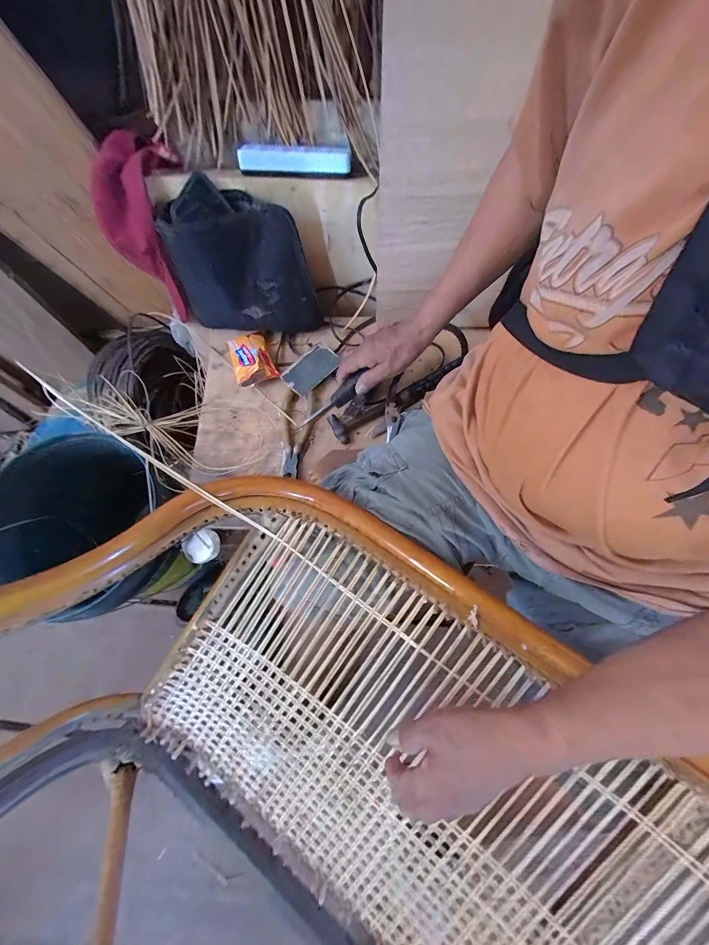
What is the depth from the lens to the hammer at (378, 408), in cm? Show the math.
Opposite edges: (333, 431), (464, 357)
Physical size across the view ≈ 24.9 cm
Apparent size = sqrt((464 - 333)^2 + (431 - 357)^2) = 150 px
Focal length ≈ 310 px
Depth = focal length * physical size / apparent size = 310 * 24.9 / 150 = 51.5 cm
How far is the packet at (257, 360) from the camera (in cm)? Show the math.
Opposite edges: (246, 334), (259, 382)
Physical size across the view ≈ 8.6 cm
Apparent size = sqrt((259 - 246)^2 + (382 - 334)^2) = 50 px
Depth = focal length * physical size / apparent size = 310 * 8.6 / 50 = 53.3 cm
